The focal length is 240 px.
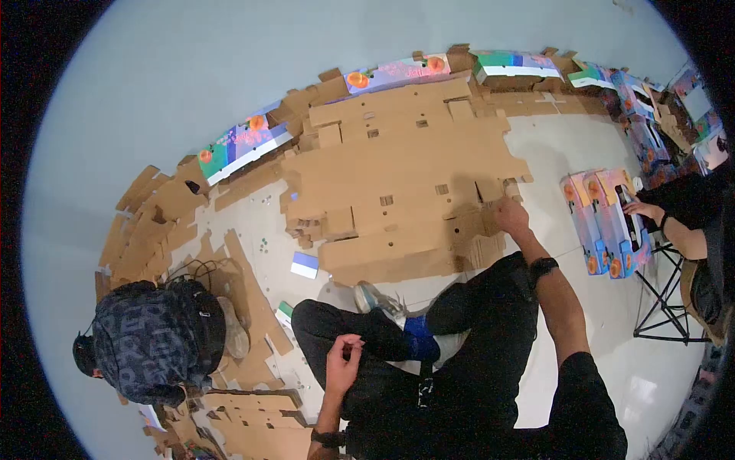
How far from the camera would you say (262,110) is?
73.1 centimetres

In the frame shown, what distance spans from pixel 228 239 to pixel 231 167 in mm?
339

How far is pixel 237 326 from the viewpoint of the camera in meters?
0.807

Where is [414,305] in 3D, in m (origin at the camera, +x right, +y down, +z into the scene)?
(0.115, 0.212, 0.782)

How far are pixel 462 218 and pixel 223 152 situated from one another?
973 mm

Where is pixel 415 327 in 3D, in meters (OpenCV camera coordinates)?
(0.107, 0.258, 0.682)

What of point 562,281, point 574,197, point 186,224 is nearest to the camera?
point 562,281

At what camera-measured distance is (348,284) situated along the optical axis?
82.4cm

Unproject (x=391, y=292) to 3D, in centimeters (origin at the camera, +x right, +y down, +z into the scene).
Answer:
(3.8, 16.7, 79.0)

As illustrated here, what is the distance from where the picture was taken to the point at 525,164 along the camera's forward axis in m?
0.726

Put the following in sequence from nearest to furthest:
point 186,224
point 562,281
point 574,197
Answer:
point 562,281 < point 574,197 < point 186,224

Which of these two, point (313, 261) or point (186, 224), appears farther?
point (186, 224)

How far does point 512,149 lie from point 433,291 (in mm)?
694

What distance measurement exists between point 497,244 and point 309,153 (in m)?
0.735

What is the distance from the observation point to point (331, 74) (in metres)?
0.668

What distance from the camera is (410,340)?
2.184 feet

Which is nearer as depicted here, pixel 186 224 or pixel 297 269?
pixel 297 269

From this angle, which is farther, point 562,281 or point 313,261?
point 313,261

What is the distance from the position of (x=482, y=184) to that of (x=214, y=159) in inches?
42.20

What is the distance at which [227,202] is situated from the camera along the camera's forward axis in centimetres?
98.2

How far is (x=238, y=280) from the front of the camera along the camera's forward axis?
2.923ft

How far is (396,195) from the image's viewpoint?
0.721 meters

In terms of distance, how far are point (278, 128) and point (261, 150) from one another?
0.111 meters
